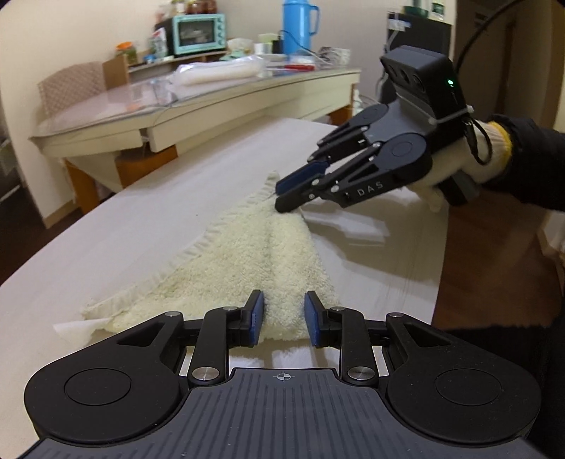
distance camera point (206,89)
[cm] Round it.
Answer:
Estimated at 40 centimetres.
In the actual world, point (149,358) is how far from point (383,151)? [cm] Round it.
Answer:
Around 20 centimetres.
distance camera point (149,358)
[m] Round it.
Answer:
0.06 metres.
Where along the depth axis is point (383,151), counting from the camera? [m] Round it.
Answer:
It's about 0.19 metres away.
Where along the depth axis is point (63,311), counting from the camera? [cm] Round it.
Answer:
Its depth is about 17 centimetres.
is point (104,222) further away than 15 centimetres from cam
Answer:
Yep.
